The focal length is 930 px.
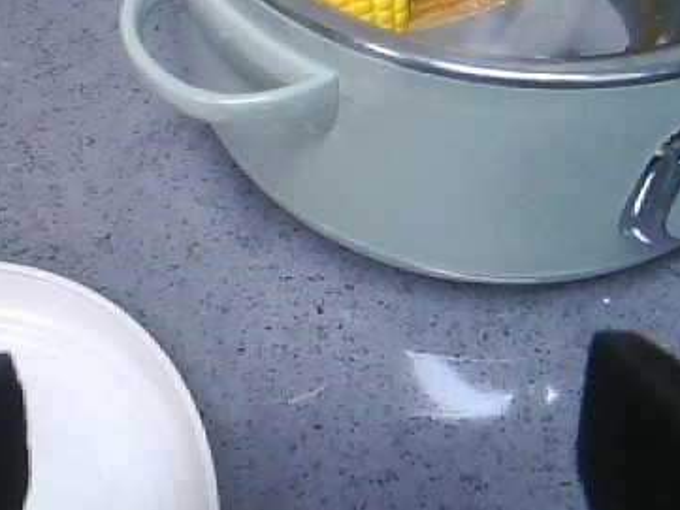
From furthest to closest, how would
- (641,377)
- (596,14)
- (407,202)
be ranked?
(596,14) > (407,202) > (641,377)

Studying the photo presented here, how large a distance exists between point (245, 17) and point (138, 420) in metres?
0.141

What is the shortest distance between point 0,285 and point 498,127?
0.187 meters

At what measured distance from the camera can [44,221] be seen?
1.221ft

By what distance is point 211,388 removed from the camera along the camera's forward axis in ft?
1.115

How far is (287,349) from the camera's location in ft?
1.139

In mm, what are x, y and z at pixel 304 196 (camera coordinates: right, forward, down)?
(-12, 321, -20)

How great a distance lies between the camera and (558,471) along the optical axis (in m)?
0.328

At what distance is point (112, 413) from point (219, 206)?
95 millimetres

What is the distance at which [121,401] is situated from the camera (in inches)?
12.69

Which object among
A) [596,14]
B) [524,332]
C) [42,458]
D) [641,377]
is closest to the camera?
[641,377]

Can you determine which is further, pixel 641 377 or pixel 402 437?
pixel 402 437

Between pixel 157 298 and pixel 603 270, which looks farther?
pixel 157 298

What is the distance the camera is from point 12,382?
10.7 cm

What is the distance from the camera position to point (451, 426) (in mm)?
335

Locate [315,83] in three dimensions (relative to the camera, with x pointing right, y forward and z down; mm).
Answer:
(-7, 253, -47)

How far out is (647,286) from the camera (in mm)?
359

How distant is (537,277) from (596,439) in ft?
0.688

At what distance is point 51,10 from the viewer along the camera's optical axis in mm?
427

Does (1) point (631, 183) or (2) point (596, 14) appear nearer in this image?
(1) point (631, 183)

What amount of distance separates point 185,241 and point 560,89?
0.177 meters

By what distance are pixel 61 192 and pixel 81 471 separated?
0.118m

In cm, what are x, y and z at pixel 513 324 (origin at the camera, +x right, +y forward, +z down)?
(6.4, 35.2, 2.5)
